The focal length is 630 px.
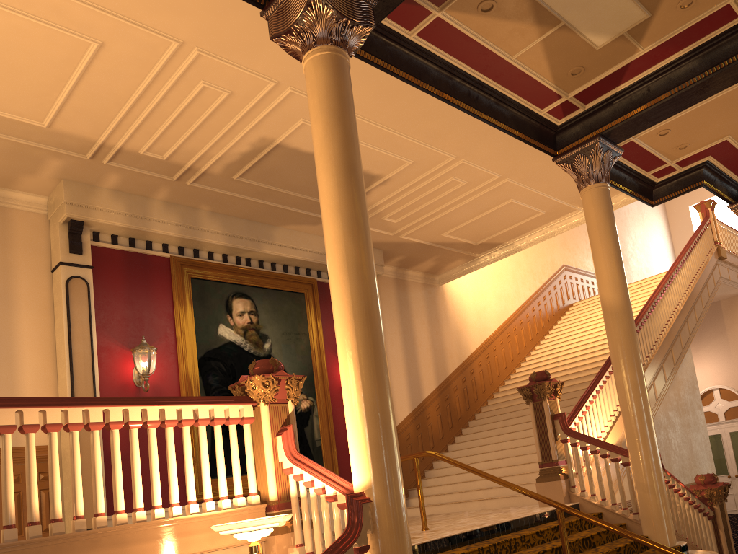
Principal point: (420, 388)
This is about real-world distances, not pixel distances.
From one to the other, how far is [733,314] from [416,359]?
9.62 metres

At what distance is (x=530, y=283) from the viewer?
16.1m

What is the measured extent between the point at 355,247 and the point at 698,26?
461 cm

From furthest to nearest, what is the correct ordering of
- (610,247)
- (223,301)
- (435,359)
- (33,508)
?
(435,359) > (223,301) > (610,247) > (33,508)

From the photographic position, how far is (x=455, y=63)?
632 cm

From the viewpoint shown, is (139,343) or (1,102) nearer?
(1,102)

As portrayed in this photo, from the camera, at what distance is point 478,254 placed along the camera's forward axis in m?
12.4

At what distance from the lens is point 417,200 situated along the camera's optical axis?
9.52 m

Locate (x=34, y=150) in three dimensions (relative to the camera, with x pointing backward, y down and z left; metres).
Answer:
(-6.95, -2.64, 4.30)

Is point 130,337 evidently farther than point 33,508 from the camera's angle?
Yes

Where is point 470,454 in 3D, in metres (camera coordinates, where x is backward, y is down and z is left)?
(-11.81, 1.24, -1.00)

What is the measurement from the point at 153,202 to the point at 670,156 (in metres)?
7.31

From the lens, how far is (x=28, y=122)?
21.1 feet

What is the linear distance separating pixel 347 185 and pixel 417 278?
8.41 m

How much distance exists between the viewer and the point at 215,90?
21.0 feet

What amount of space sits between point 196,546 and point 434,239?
7920 millimetres

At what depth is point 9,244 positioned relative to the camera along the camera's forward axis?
299 inches

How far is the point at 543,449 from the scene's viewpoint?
8.26 metres

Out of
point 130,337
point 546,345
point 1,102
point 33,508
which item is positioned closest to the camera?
point 33,508

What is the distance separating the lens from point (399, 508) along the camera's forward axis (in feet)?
14.0

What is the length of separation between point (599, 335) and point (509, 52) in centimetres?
844

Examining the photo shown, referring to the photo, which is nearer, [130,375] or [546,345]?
[130,375]

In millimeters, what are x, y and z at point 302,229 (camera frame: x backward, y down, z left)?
(-10027, -2542, 1892)
